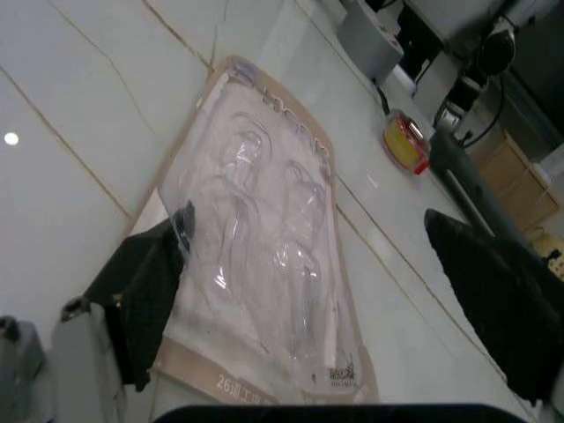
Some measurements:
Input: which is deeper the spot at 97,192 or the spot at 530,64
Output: The spot at 530,64
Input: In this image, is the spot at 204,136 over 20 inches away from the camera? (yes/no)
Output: No
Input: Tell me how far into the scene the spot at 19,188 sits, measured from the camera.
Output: 3.8 inches
